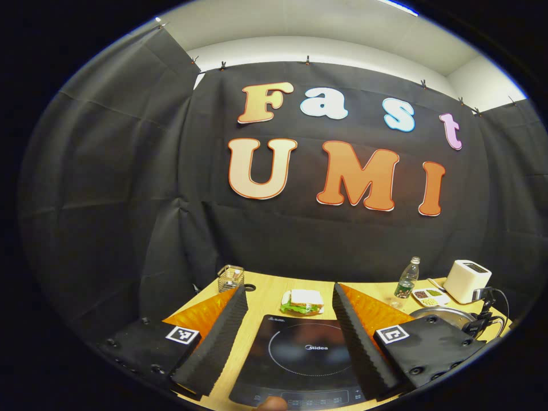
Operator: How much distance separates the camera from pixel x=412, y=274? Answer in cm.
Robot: 42.2cm.
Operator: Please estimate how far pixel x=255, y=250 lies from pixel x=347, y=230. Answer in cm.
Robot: 43.8cm.
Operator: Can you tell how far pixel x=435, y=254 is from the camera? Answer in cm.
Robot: 66.8cm.
